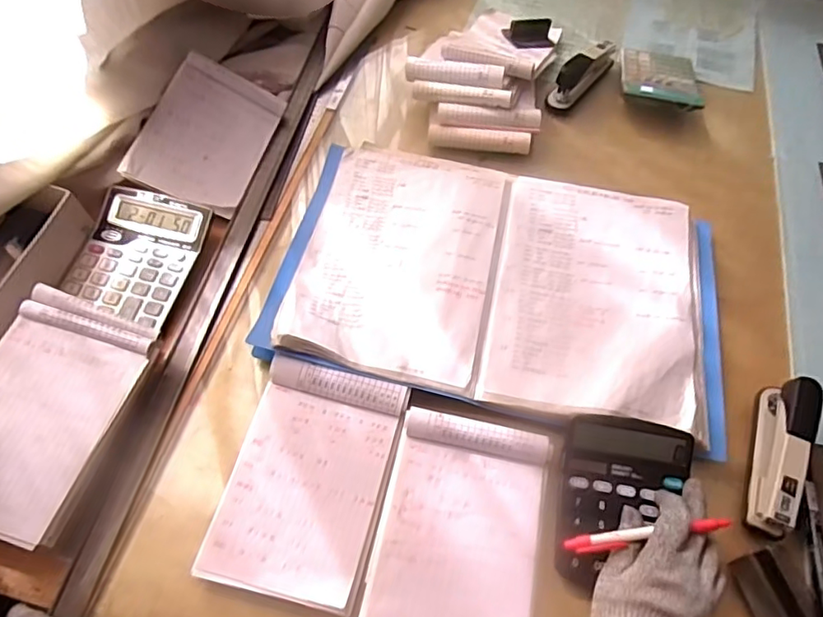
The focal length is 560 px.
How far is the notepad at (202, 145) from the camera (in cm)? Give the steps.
Opposite edges: (236, 73), (172, 196)
Real span parallel to the image plane: about 17.9 cm
Apparent span = sqrt((236 - 172)^2 + (196 - 73)^2) = 139 px
Depth = focal length * real span / apparent span = 560 * 17.9 / 139 = 72.1 cm
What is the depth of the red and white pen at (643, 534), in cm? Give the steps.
Opposite edges: (562, 548), (731, 523)
Real span parallel to the image plane: about 14.1 cm
Apparent span = sqrt((731 - 562)^2 + (548 - 523)^2) = 171 px
Depth = focal length * real span / apparent span = 560 * 14.1 / 171 = 46.2 cm
